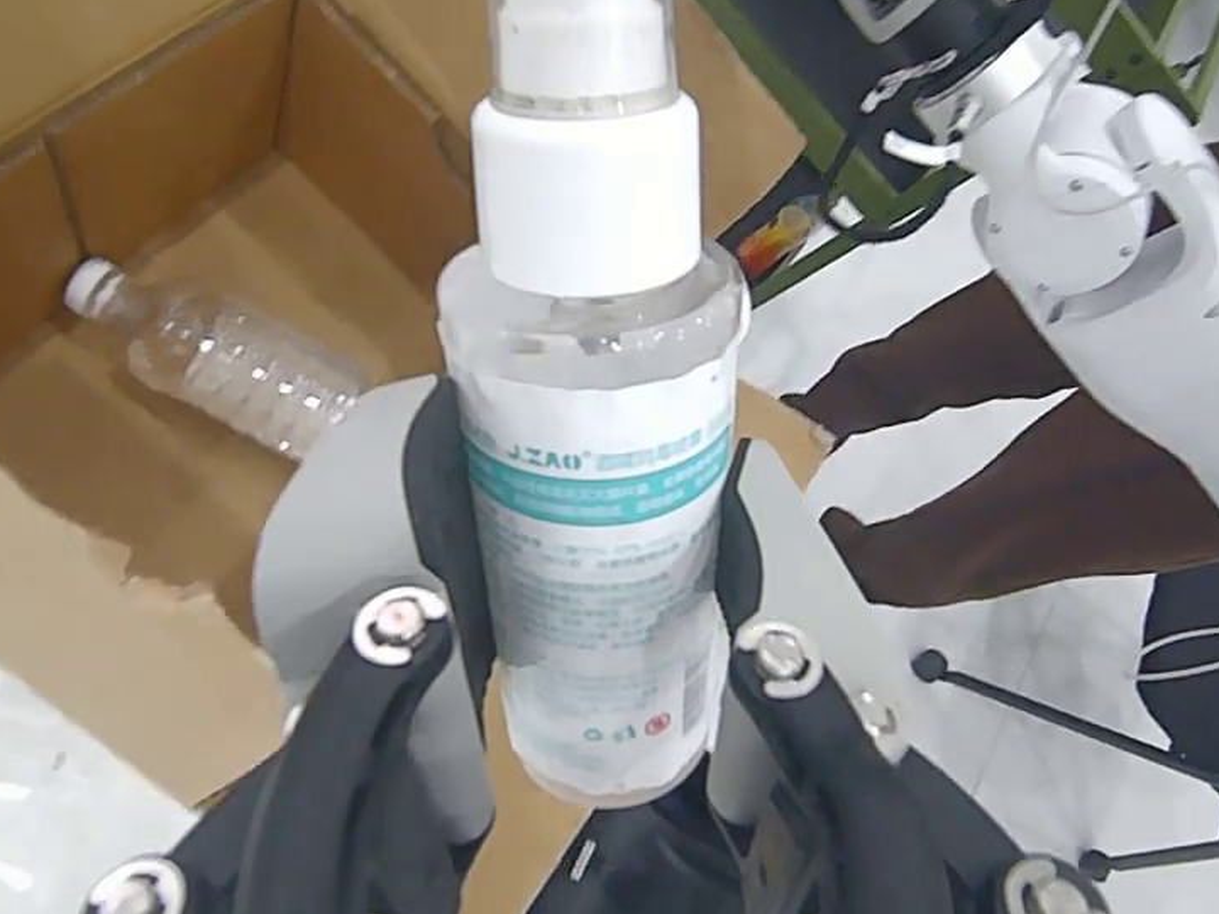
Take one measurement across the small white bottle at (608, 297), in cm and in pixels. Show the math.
Physical size ≈ 4.0 cm
Edge pixels: (439, 297), (747, 297)
Size in pixels = 747 - 439 = 308 px
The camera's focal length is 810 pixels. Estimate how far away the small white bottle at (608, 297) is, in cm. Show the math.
Distance from the camera = focal length × physical size / size in pixels = 810 × 4.0 / 308 = 10.5 cm
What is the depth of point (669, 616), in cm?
12.2
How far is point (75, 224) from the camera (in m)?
0.380
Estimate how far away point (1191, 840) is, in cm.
164.5
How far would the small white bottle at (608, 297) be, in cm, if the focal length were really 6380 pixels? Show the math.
Distance from the camera = focal length × physical size / size in pixels = 6380 × 4.0 / 308 = 82.9 cm
